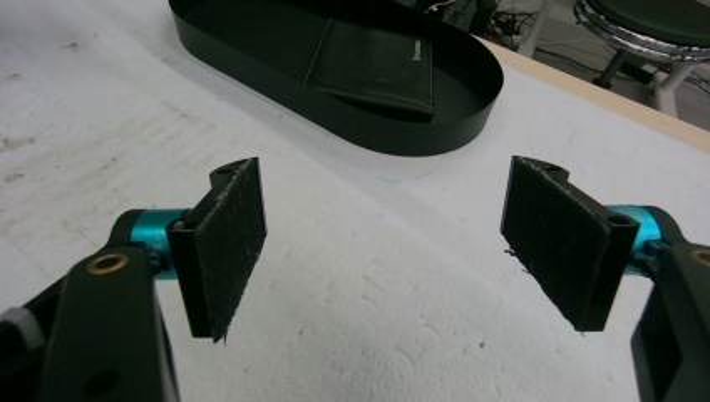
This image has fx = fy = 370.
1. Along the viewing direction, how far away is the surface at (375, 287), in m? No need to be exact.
It's roughly 0.19 m from the lens.
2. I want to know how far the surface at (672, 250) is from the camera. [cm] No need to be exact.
7 cm or so.
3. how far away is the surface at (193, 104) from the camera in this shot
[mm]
About 264 mm.
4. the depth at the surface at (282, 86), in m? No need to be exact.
The camera is 0.26 m from the surface at (282, 86).
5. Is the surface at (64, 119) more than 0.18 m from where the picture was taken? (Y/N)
Y
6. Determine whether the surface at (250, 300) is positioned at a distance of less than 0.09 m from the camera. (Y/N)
N
